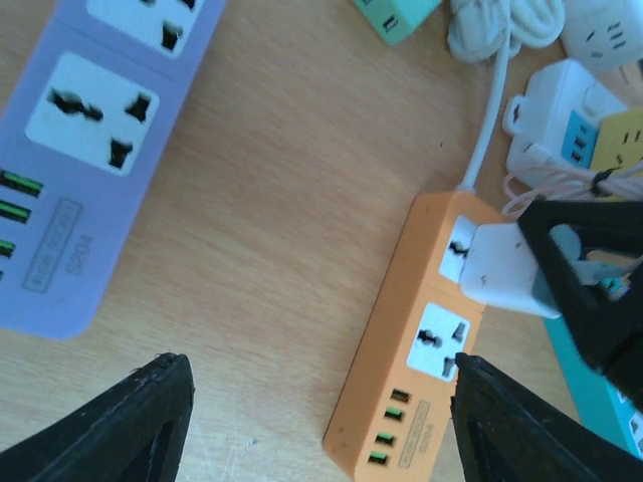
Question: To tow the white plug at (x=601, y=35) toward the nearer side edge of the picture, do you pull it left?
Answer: no

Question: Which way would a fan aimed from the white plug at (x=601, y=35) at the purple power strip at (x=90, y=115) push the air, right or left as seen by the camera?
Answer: left

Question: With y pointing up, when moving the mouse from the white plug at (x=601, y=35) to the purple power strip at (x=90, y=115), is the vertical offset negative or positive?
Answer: negative

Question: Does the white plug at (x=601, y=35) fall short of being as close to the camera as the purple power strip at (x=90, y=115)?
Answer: yes

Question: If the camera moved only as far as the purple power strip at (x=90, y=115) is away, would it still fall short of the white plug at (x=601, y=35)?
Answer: yes

